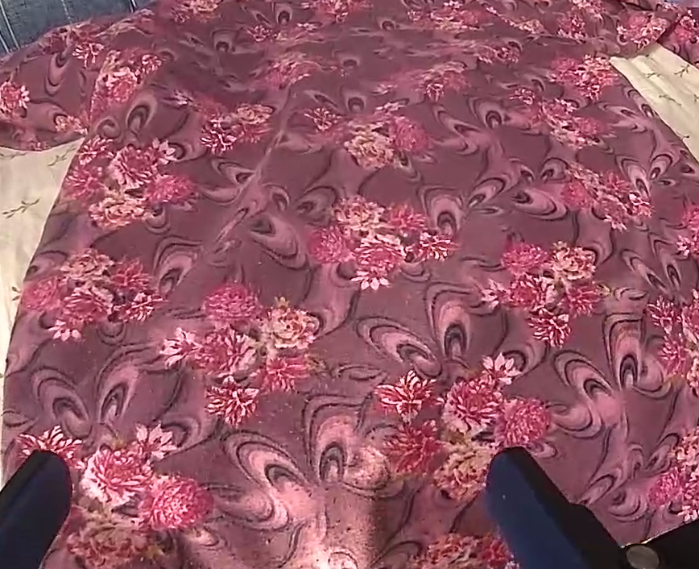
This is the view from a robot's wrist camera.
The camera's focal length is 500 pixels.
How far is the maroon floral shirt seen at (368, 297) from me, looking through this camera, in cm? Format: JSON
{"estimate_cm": 21.5}

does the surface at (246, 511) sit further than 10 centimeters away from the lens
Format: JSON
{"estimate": true}

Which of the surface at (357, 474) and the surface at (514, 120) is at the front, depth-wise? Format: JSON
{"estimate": "surface at (357, 474)"}

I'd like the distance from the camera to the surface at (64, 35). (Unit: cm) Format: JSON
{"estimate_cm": 29.3}

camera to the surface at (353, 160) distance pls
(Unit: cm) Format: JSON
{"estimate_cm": 26.2}

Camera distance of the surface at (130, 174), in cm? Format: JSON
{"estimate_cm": 24.5}

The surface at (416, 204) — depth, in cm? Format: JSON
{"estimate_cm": 24.8}

